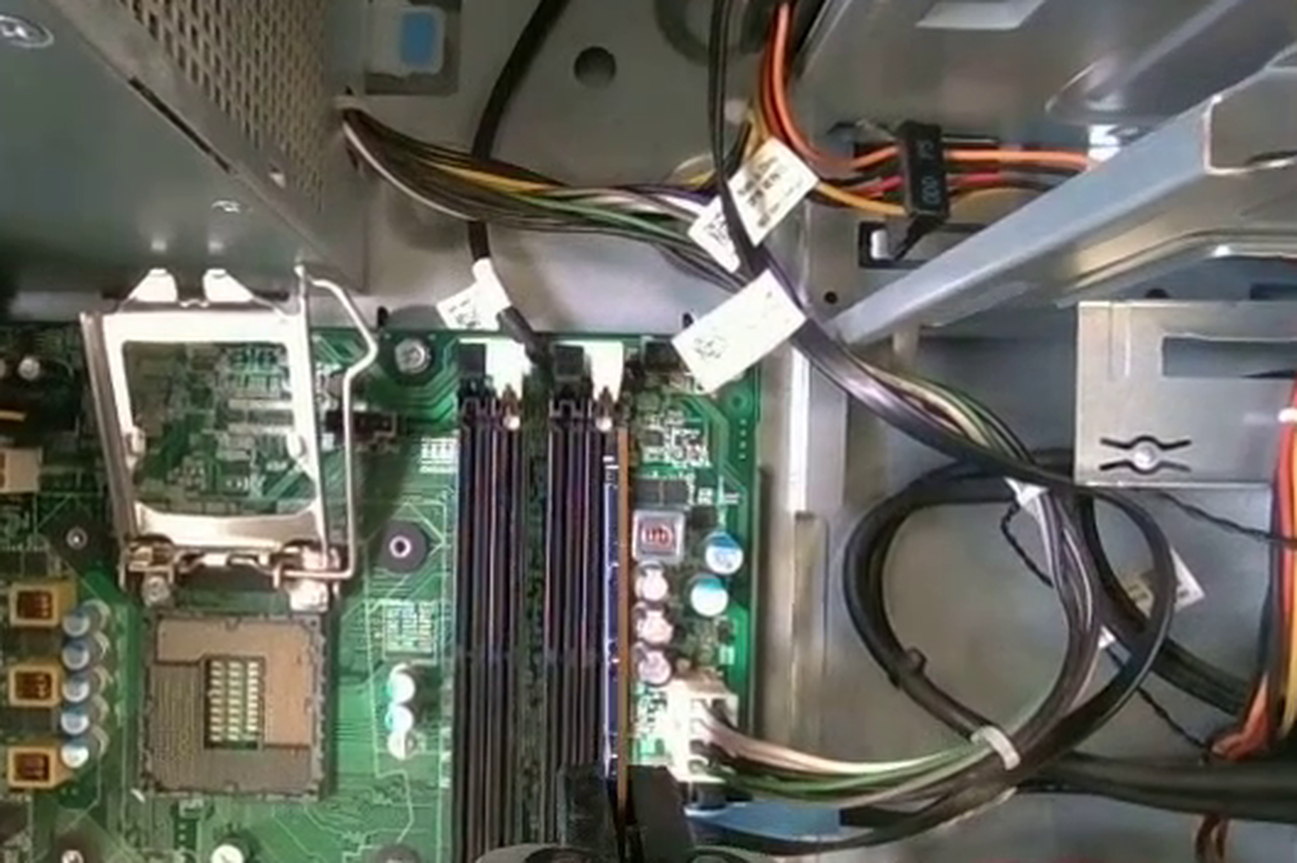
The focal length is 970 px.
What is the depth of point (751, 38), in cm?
18.3
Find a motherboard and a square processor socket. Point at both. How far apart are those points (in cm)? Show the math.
Motherboard: pixel (67, 748), depth ≈ 21.5 cm
Square processor socket: pixel (236, 682), depth ≈ 22.2 cm
Difference across the image ≈ 3.9 cm
Depth difference = 22.2 − 21.5 = 0.7 cm
Distance = √(difference across the image² + depth difference²) = √(3.9² + 0.7²) = 4.0 cm
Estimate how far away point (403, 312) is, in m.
0.23
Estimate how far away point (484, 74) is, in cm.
22.9
